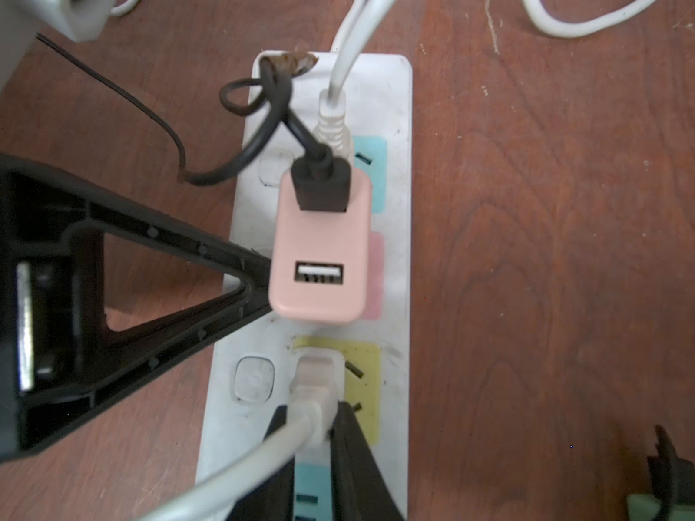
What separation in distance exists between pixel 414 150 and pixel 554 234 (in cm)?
8.1

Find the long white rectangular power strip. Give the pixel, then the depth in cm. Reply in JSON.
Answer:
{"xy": [397, 226], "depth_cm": 12.8}

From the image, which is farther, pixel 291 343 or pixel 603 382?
pixel 603 382

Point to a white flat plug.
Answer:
(312, 383)

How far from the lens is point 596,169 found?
0.17 m

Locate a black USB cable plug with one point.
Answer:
(321, 185)

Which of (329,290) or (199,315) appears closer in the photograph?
(329,290)

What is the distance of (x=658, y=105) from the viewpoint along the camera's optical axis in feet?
0.58

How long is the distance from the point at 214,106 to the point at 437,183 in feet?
0.44

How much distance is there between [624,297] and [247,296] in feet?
0.58

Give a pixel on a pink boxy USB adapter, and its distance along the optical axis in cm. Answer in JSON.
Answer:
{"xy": [321, 266], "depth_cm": 7.5}

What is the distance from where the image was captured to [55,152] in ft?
0.51

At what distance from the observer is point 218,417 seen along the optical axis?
11.2cm

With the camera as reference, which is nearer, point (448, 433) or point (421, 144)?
point (448, 433)

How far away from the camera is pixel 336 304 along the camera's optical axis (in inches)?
2.89

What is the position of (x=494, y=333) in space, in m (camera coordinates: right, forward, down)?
(0.069, 0.147, 0.032)

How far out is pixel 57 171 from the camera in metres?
0.06

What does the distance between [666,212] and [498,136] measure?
0.09 m

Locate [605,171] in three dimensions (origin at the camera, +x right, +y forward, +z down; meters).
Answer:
(0.135, 0.167, -0.044)

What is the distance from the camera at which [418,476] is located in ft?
0.43

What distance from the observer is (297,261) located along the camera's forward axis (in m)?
0.07
